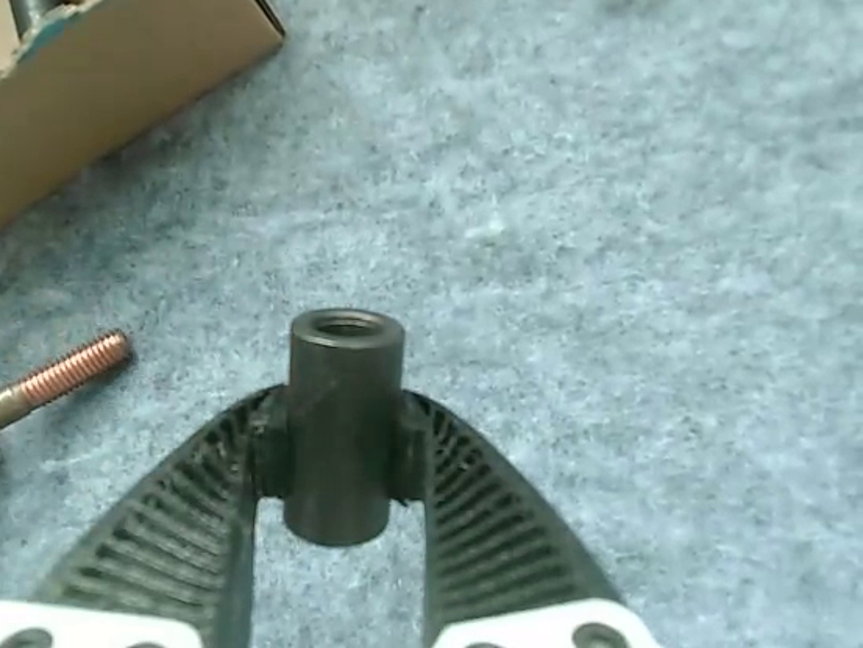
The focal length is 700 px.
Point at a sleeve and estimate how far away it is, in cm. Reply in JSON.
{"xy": [344, 353], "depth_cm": 10.7}
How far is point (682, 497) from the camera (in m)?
0.152
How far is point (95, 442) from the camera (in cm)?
18.9
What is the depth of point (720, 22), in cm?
16.6
